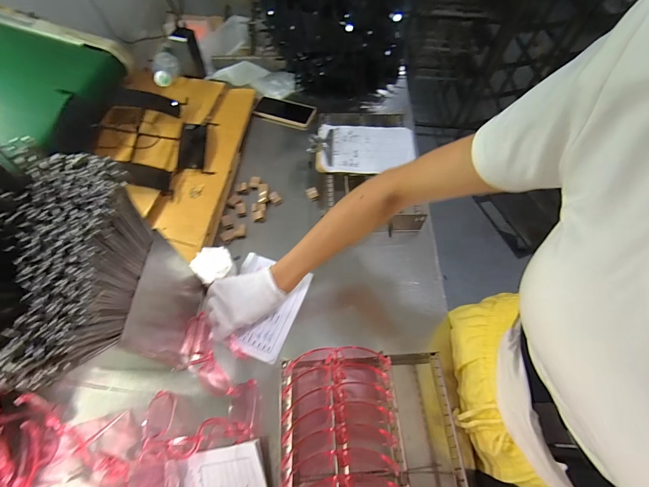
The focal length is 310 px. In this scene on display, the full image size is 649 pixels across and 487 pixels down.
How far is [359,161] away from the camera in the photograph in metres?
0.662

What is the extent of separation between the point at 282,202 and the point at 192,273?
0.252m

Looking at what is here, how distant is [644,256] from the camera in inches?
6.96

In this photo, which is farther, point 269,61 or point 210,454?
point 269,61

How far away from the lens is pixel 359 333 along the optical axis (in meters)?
0.768

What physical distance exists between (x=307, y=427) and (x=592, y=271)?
382 mm

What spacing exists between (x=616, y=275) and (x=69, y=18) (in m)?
1.350

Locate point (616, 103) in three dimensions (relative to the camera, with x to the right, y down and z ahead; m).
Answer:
(0.168, -0.081, 0.176)

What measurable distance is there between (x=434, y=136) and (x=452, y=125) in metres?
0.121

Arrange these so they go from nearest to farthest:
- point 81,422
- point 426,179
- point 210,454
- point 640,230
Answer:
point 640,230, point 426,179, point 210,454, point 81,422

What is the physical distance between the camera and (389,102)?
2.827ft

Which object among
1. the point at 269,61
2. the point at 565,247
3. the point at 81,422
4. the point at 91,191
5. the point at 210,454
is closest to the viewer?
the point at 565,247

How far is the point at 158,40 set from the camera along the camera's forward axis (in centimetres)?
97.6

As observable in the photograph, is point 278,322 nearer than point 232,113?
Yes

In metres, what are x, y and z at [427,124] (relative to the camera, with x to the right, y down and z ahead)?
(0.646, -0.747, 1.918)

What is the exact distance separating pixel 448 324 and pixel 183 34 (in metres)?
0.933

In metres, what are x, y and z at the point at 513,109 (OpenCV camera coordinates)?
(0.163, -0.116, 0.264)

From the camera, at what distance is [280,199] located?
68.3 cm

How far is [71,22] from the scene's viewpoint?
90.1 cm

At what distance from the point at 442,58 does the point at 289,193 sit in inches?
60.14

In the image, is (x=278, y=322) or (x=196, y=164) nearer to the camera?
(x=278, y=322)

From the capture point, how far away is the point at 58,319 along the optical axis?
0.243m

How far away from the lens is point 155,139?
69.0 centimetres
